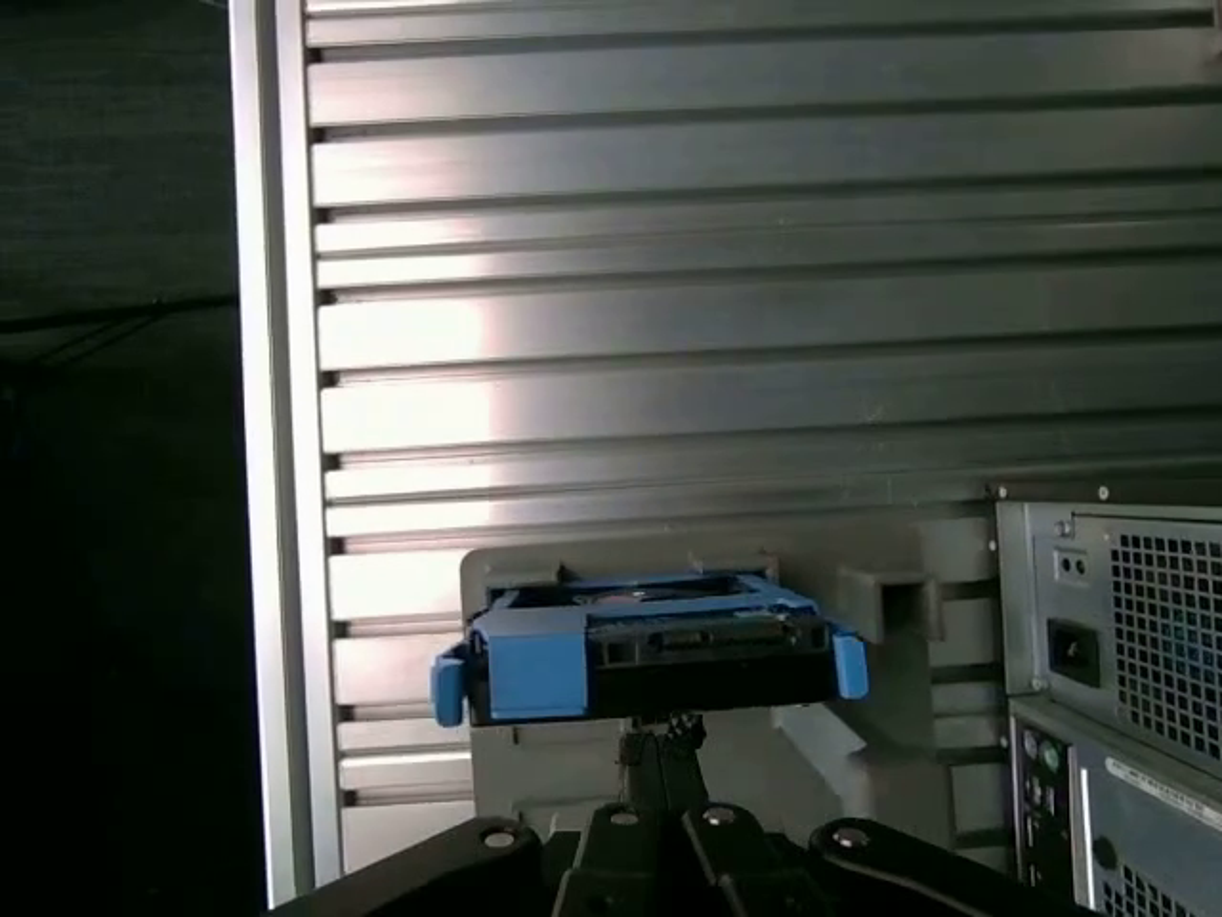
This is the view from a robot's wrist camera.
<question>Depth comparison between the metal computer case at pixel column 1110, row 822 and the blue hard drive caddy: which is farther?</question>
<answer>the metal computer case</answer>
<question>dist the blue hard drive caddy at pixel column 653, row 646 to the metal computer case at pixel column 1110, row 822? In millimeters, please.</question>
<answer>approximately 213 millimetres</answer>
